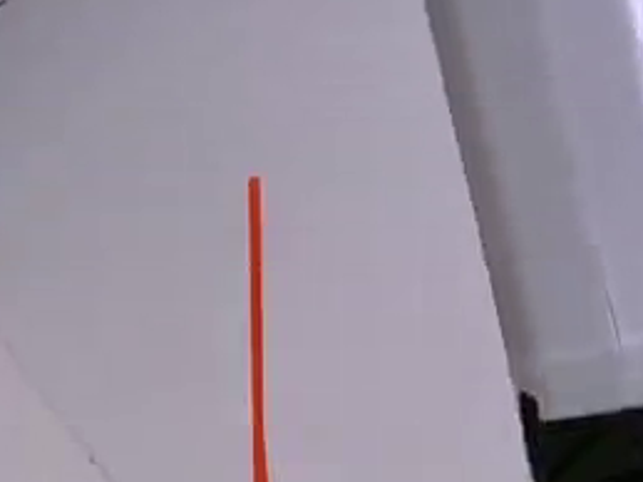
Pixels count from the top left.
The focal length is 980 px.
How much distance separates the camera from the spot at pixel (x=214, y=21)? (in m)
0.793 m
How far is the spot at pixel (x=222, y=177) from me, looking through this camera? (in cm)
80.7 cm
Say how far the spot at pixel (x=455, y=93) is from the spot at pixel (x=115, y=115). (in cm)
58.1 cm
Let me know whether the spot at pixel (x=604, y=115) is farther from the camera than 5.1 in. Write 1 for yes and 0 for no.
1
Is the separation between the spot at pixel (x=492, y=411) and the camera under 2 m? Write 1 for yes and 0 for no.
1
